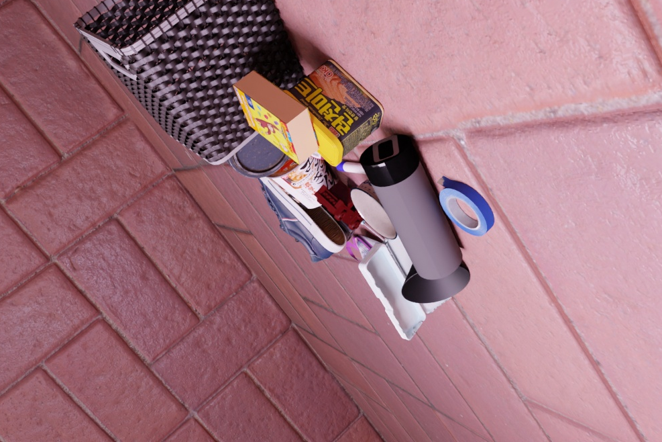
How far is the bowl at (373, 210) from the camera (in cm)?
108.1
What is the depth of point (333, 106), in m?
0.904
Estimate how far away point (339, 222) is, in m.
1.402
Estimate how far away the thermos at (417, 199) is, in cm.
97.1
